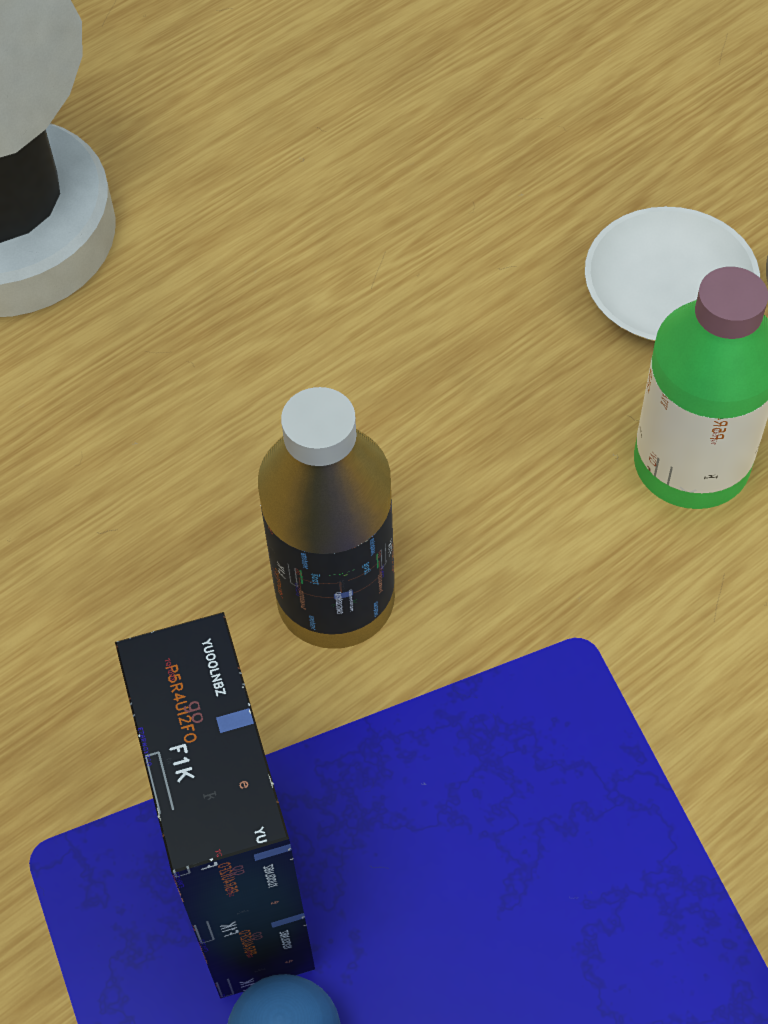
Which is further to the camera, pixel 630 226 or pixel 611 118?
pixel 611 118

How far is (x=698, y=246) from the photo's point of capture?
2.982 ft

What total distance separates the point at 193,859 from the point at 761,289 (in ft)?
1.156

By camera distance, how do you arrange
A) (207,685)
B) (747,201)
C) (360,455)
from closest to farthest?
(207,685) < (360,455) < (747,201)

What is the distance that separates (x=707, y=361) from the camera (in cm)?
74.6

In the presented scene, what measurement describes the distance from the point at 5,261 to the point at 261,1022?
1.388 feet

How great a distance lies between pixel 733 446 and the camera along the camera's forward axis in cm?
78.6

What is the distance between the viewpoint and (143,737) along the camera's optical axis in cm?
60.0

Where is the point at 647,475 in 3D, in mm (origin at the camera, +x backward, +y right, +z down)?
(-831, 130, -18)

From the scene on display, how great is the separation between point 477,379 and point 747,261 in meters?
0.158

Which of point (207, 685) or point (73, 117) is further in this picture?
point (73, 117)

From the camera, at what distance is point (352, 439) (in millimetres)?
684

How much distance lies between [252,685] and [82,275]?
258 millimetres

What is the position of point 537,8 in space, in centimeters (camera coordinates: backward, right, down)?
(-101.6, 9.3, -30.4)

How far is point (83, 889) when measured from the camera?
737 millimetres

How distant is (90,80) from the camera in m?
0.993

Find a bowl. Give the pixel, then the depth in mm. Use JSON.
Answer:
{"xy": [658, 264], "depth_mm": 907}

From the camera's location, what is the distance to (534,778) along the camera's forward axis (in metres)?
0.759
